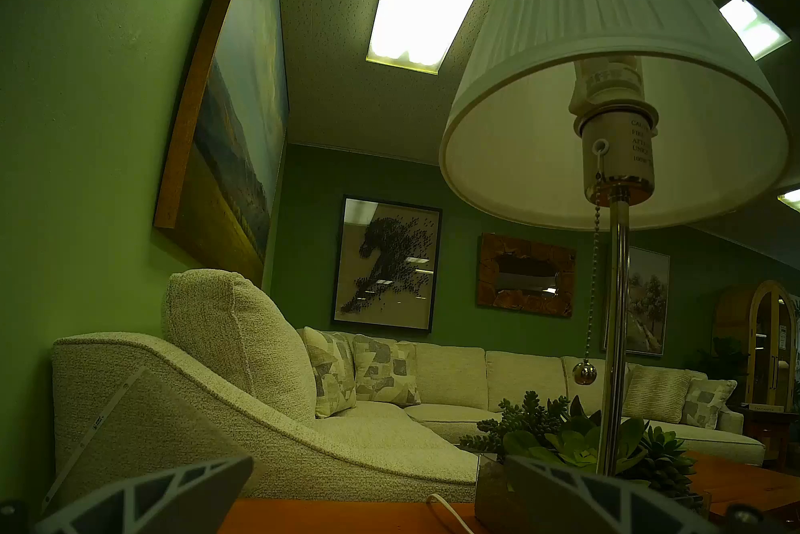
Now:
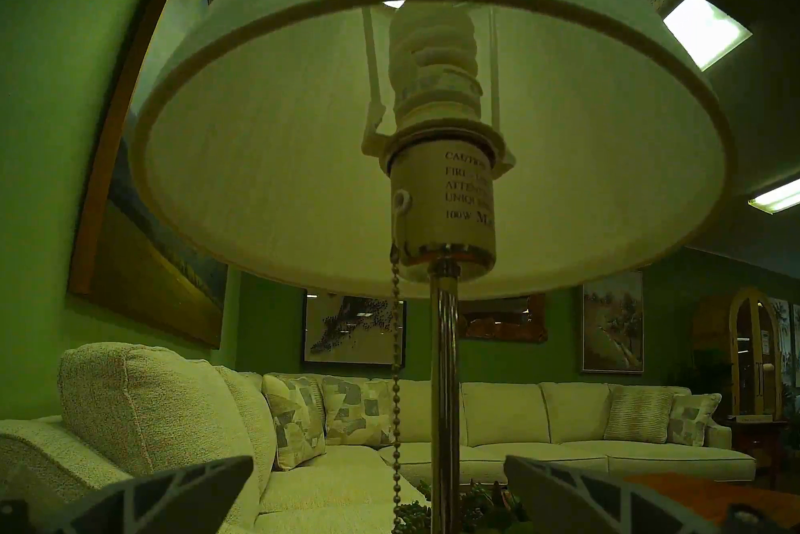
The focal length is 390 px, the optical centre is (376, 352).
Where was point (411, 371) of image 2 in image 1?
[438, 336]
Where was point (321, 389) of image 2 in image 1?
[352, 346]
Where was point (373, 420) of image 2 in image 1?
[400, 379]
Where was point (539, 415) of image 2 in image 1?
[559, 388]
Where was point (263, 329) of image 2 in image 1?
[296, 286]
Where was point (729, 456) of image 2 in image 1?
[739, 440]
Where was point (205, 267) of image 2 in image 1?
[254, 219]
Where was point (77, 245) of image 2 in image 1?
[164, 182]
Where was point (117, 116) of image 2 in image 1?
[202, 61]
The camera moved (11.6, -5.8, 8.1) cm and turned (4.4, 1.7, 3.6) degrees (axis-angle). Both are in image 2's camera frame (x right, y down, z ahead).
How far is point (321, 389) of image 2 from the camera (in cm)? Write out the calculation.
Same point in image 1: (352, 346)
Lens distortion: small
With the camera's turn undone = (352, 346) rotated by (-4.4, -1.7, -3.6) degrees = (341, 378)
Disparity in x = 341 − 321 = 20 px
Pixels from centre = 341 − 376 = -35 px
Depth = (focal length × move right − pixels from centre × move ahead) ÷ disparity = (390 × 11.6 − (-35) × 8.1) ÷ 20 = (4524 − (-283.5)) ÷ 20 = 4807.5 ÷ 20 = 240.4 cm
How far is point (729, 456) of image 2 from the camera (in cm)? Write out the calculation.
Same point in image 1: (739, 440)
Lens distortion: too large to triangulate
Depth by eye ≈ 203.9 cm
